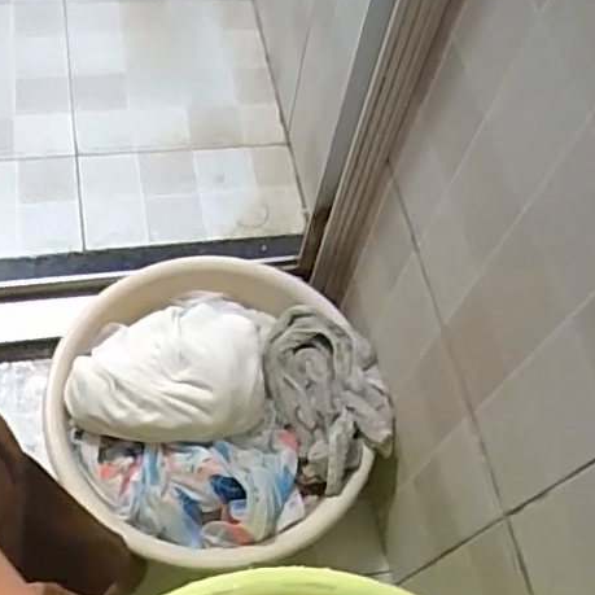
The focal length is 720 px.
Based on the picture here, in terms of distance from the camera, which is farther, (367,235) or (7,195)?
(7,195)

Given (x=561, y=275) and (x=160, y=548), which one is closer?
(x=561, y=275)

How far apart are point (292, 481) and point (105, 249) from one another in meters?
0.381

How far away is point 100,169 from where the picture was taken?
3.129 feet

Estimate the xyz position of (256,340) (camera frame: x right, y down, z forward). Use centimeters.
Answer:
(-4.0, 4.2, 69.8)

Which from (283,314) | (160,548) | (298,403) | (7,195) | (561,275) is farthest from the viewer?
(7,195)

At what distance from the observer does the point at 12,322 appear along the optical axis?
2.753 feet

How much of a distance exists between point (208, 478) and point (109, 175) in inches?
18.93

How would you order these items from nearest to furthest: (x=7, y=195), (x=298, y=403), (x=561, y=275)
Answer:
(x=561, y=275) < (x=298, y=403) < (x=7, y=195)

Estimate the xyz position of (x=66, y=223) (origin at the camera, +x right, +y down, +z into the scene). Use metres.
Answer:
(-0.288, -0.092, 0.893)

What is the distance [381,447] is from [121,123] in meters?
0.574

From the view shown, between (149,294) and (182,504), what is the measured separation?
9.16 inches

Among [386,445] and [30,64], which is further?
[30,64]

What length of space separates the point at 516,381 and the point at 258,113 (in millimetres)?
662

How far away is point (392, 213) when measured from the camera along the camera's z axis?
673 mm

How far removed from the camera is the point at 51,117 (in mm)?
963

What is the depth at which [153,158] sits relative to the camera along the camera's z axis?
97.4 cm

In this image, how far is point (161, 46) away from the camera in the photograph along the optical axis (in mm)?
1064

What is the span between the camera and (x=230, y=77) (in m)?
1.030

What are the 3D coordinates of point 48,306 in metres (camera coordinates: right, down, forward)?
(-0.294, 0.011, 0.838)

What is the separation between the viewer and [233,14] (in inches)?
45.35

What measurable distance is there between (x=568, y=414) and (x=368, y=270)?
1.069 ft

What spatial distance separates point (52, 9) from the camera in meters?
1.068
